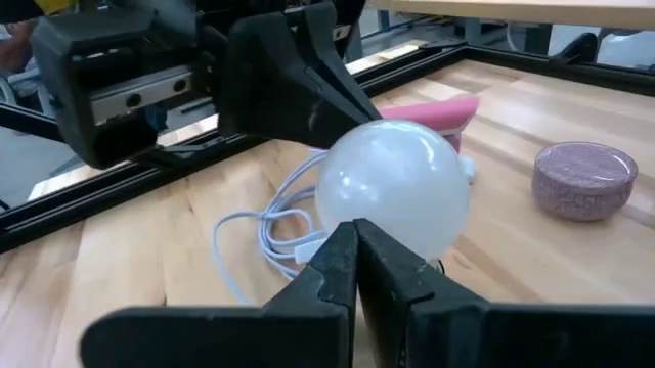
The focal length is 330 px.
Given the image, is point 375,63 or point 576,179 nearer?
point 576,179

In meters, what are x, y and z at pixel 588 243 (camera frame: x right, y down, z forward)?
(0.173, 0.040, 0.219)

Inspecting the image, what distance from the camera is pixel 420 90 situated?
1.581 feet

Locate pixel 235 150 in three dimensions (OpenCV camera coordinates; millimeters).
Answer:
(-120, -43, 439)

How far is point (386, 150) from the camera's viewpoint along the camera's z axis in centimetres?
12.8

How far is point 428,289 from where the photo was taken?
6.4 cm

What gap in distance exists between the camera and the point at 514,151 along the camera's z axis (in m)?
0.322

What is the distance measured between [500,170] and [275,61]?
24.6 cm

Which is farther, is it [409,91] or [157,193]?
[409,91]

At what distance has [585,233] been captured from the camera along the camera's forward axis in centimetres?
22.7

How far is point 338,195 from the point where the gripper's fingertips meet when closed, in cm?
2.5

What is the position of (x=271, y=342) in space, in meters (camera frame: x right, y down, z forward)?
(-0.006, 0.017, 0.035)

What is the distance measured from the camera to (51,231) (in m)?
0.377

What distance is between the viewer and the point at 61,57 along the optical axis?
0.354ft

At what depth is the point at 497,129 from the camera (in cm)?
35.9

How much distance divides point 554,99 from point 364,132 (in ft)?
1.189

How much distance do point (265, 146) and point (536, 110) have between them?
32.6 centimetres

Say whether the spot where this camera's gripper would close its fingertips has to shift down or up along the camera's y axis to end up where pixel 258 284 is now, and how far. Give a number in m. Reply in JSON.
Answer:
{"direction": "down", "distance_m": 0.060}

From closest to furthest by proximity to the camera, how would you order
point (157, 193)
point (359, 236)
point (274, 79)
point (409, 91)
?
point (359, 236) < point (274, 79) < point (157, 193) < point (409, 91)

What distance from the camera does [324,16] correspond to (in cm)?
17.3

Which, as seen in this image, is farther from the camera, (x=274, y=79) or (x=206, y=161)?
(x=206, y=161)

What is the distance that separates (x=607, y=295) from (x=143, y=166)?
0.458 meters

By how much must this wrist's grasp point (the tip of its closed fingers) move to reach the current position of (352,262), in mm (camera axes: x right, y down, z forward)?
(-5, -1, -33)

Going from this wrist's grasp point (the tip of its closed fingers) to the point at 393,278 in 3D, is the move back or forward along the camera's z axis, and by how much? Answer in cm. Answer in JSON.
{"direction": "back", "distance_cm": 4.1}

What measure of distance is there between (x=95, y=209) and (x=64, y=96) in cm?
33.0

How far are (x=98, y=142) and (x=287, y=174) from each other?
0.820 ft

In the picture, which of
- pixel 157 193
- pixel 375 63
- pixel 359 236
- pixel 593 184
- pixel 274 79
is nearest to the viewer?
pixel 359 236
